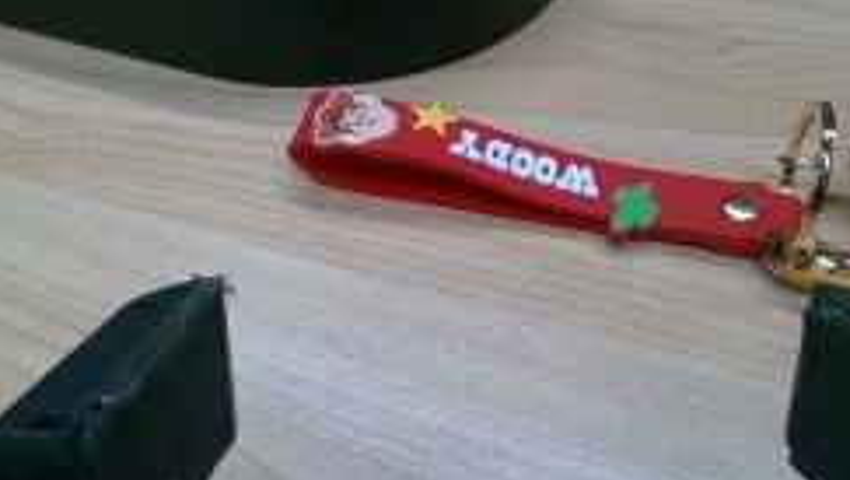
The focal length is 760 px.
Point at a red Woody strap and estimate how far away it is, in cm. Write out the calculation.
Location: (383, 148)
Edges: (297, 130), (800, 216)
Apparent size = √((800 - 297)² + (216 - 130)²) = 510 px
True size ≈ 10.7 cm
Depth = focal length × true size / apparent size = 760 × 10.7 / 510 = 15.9 cm
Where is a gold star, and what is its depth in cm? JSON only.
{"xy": [431, 117], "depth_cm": 16.4}
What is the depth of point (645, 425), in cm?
13.4
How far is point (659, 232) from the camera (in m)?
0.158
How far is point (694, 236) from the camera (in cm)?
15.7
